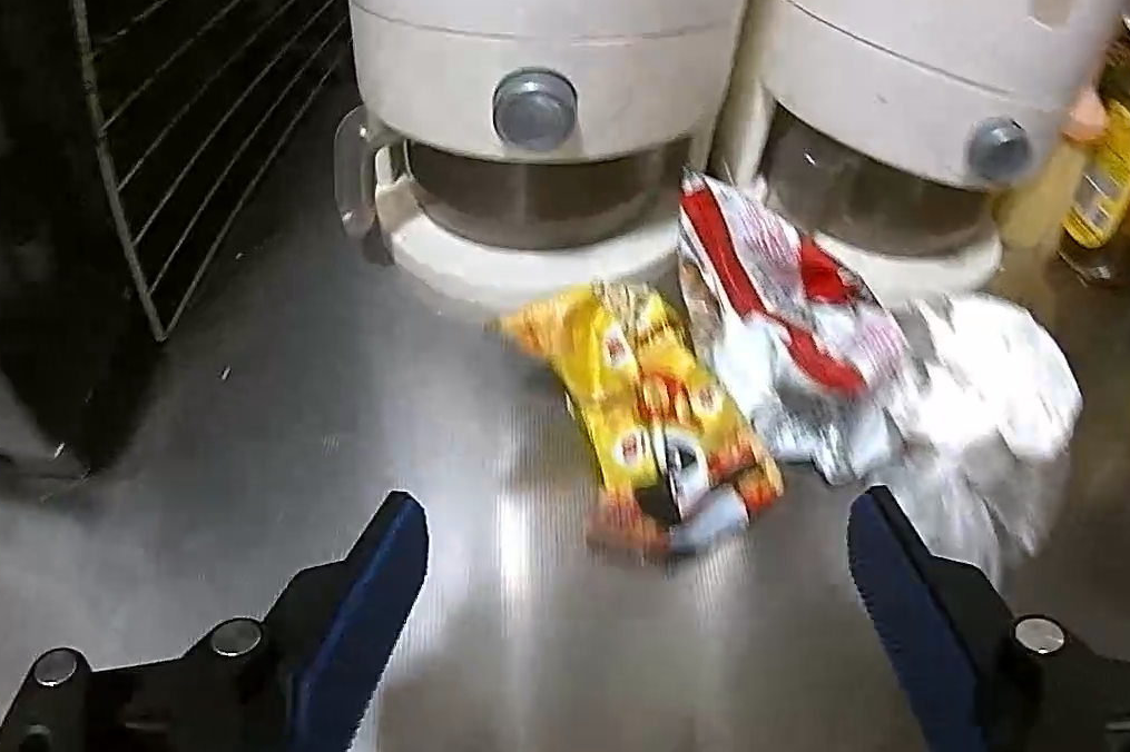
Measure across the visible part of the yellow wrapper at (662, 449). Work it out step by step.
True size ≈ 8.9 cm
Edge pixels: (590, 285), (706, 548)
Size in the image = √((706 − 590)² + (548 − 285)²) = 287 px
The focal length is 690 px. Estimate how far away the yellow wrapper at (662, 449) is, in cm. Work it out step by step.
Distance from the camera = focal length × true size / size in the image = 690 × 8.9 / 287 = 21.4 cm
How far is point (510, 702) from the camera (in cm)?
16.6
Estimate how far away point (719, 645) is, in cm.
18.6
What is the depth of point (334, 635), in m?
0.076
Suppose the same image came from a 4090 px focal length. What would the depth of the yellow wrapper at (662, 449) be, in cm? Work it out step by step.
Distance from the camera = focal length × true size / size in the image = 4090 × 8.9 / 287 = 126.8 cm
